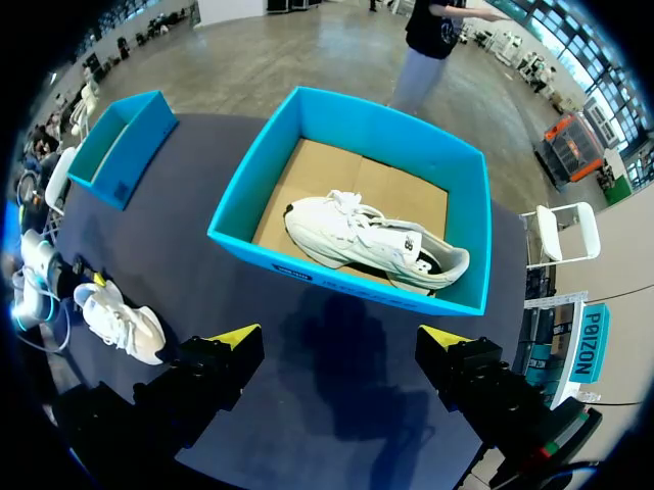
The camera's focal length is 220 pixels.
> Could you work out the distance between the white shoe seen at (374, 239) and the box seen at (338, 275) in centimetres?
8.8
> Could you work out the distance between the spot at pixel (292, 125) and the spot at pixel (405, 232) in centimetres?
28.2
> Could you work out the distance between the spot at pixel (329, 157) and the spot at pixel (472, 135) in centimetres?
209.1
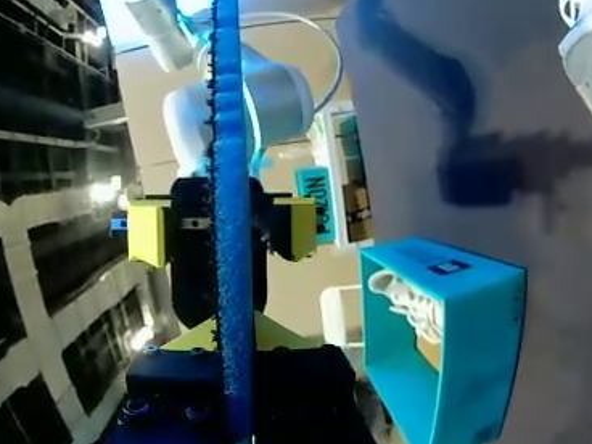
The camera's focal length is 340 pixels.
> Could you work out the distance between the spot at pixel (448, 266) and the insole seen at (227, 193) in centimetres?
48.0
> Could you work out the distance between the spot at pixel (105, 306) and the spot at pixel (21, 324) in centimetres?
222.2
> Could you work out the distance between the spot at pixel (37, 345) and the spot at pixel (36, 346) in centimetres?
4.1
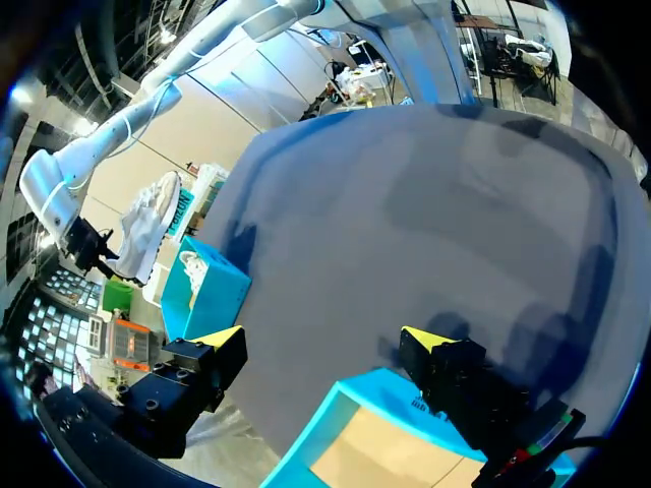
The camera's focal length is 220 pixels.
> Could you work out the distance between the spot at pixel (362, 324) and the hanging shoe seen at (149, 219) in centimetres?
49.6
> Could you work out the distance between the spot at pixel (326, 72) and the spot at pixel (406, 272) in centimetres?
298.8
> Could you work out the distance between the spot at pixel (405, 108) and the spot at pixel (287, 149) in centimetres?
46.3
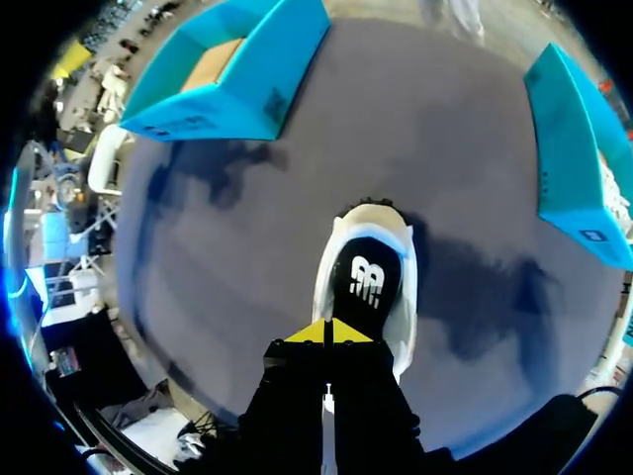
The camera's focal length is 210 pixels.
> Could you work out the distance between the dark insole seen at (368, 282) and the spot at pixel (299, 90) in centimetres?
29.6
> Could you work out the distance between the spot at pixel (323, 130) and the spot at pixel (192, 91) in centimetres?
18.0
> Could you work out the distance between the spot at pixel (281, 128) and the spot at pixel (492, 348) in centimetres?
46.5
